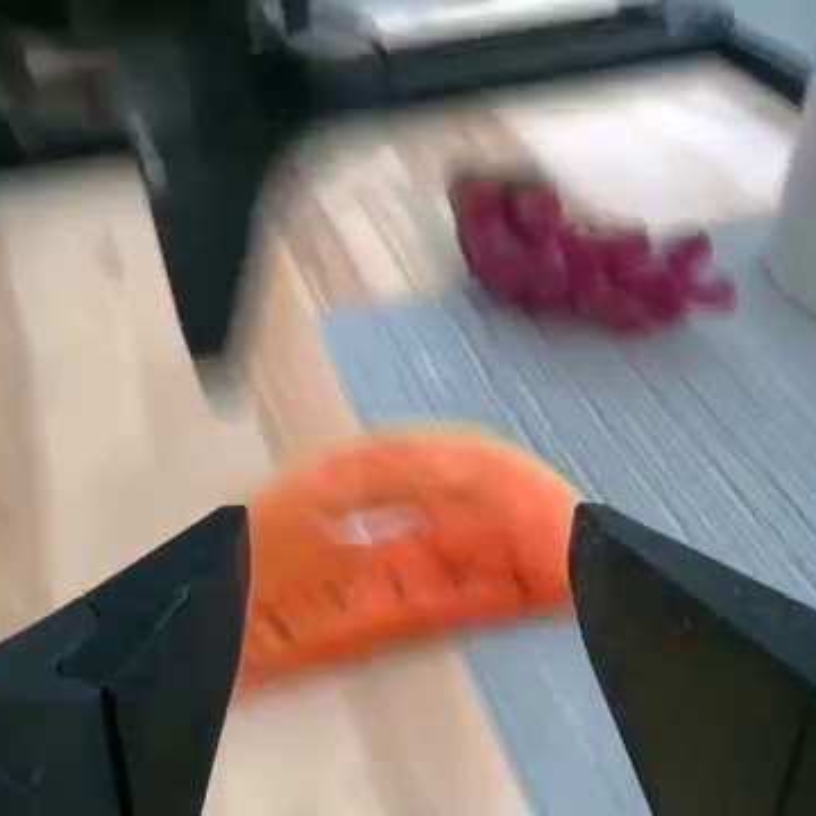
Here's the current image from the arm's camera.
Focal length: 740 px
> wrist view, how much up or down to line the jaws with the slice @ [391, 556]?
2.9 in down.
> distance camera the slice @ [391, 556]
9.4 in from the camera.
